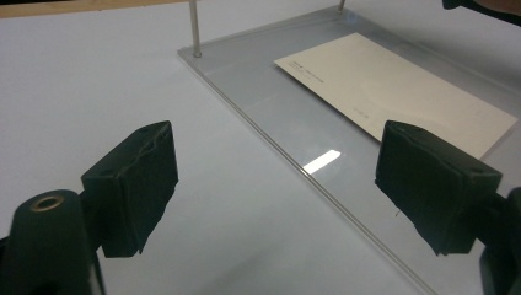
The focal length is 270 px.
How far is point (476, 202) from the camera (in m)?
0.069
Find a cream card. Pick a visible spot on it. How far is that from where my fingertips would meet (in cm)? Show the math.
Where the fingertips would meet: pixel (272, 136), depth ≈ 10.8 cm
Cream card: pixel (375, 86), depth ≈ 26.6 cm
Forward = object depth - fingertip depth = 26.6 - 10.8 = 15.8 cm
Right of the fingertips ≈ 11.0 cm
Down from the fingertips ≈ -5.7 cm
Distance = sqrt(forward^2 + right^2 + down^2) = sqrt(15.8^2 + 11.0^2 + (-5.7)^2) = 20.1 cm
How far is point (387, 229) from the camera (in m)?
0.155
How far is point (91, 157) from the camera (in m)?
0.165
